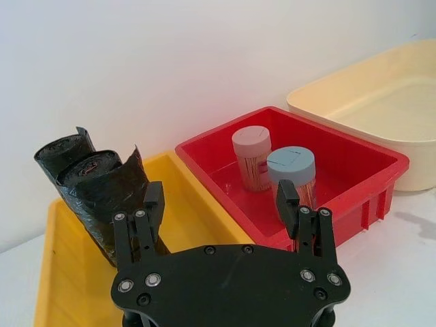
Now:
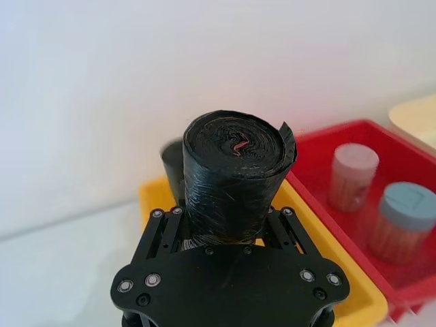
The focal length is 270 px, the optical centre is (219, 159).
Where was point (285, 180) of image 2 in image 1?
[188, 169]
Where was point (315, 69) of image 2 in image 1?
[221, 74]
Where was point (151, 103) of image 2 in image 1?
hidden
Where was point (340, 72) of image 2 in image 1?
[246, 74]
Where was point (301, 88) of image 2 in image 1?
[213, 93]
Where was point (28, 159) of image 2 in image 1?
out of view
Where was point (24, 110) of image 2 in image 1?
out of view
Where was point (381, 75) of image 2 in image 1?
[288, 70]
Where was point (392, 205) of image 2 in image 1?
[273, 166]
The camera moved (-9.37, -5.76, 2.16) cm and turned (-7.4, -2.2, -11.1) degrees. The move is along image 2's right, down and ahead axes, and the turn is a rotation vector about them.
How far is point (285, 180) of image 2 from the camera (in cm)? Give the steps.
Same point in image 1: (188, 169)
Lens distortion: small
Corrected for the turn = (188, 169) rotated by (7.4, 2.2, 11.1) degrees = (200, 129)
Parallax in x = 200 − 285 = -85 px
Pixels from centre = 200 − 219 = -19 px
Depth = (focal length × move right − pixels from centre × move ahead) ÷ parallax = (270 × (-9.37) − (-19) × 2.16) ÷ (-85) = (-2529.9 − (-41.04)) ÷ (-85) = -2488.86 ÷ (-85) = 29.3 cm
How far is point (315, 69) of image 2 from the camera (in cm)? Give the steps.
Same point in image 1: (221, 74)
Lens distortion: small
Corrected for the turn = (221, 74) rotated by (7.4, 2.2, 11.1) degrees = (252, 37)
Parallax in x = 252 − 315 = -63 px
Pixels from centre = 252 − 219 = 33 px
Depth = (focal length × move right − pixels from centre × move ahead) ÷ parallax = (270 × (-9.37) − 33 × 2.16) ÷ (-63) = (-2529.9 − 71.28) ÷ (-63) = -2601.18 ÷ (-63) = 41.3 cm
